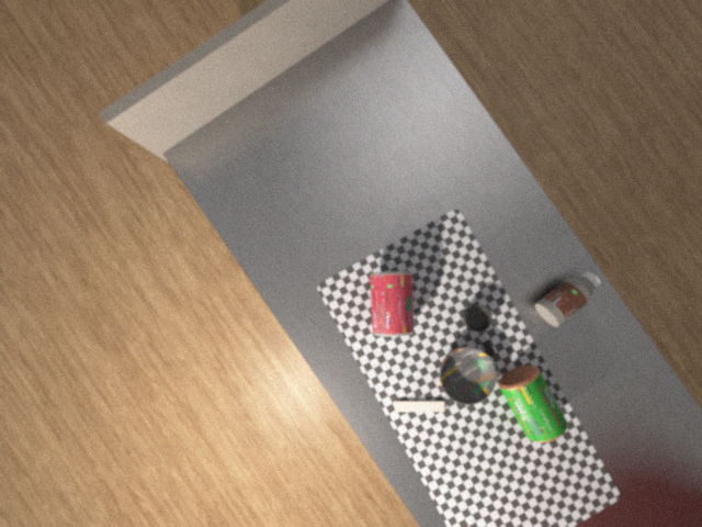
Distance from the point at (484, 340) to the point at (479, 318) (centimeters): 4.1 centimetres
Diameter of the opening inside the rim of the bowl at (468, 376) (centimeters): 9.9 centimetres
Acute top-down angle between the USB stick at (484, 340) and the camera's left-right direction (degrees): 60 degrees
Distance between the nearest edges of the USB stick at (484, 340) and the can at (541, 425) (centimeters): 4.0 centimetres
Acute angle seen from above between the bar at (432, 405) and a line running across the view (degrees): 0 degrees
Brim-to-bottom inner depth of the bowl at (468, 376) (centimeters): 2.5 centimetres
